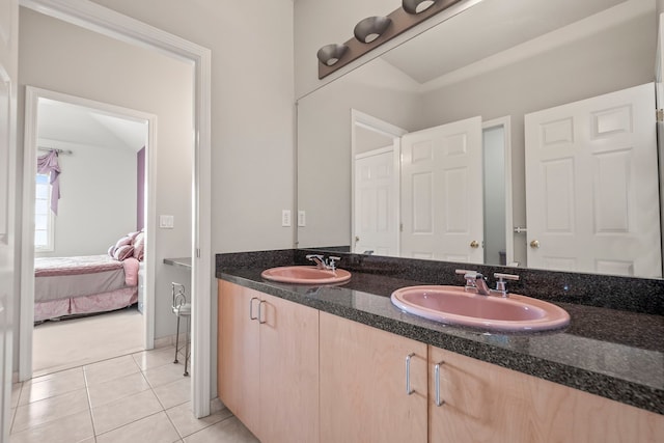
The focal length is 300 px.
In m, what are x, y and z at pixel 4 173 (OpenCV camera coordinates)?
(-1.07, -0.16, 0.96)

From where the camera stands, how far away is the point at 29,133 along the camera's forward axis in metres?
2.15

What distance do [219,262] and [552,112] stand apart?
1720 mm

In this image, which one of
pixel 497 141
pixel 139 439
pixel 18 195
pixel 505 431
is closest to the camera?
pixel 505 431

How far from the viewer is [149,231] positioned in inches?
107

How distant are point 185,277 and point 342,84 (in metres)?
2.33

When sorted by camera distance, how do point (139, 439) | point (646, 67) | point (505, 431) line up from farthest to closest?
1. point (139, 439)
2. point (646, 67)
3. point (505, 431)

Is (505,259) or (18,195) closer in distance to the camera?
(505,259)

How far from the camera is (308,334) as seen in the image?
1.13m

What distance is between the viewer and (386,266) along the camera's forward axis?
62.1 inches

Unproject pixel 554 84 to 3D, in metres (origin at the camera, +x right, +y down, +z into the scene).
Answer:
(0.80, -0.49, 1.06)

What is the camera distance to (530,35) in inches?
44.6

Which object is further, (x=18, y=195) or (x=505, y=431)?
(x=18, y=195)

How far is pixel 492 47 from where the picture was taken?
1249 mm

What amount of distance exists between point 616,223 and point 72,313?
480cm

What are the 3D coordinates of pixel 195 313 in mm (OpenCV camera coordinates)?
(-769, 521, 1670)

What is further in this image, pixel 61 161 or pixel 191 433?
pixel 61 161

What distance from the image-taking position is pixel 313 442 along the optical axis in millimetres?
1102

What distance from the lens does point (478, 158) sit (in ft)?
4.25

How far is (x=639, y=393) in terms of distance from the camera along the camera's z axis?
1.57ft

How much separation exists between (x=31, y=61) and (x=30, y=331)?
6.65ft

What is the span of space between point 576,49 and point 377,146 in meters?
0.91

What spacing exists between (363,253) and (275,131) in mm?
1012
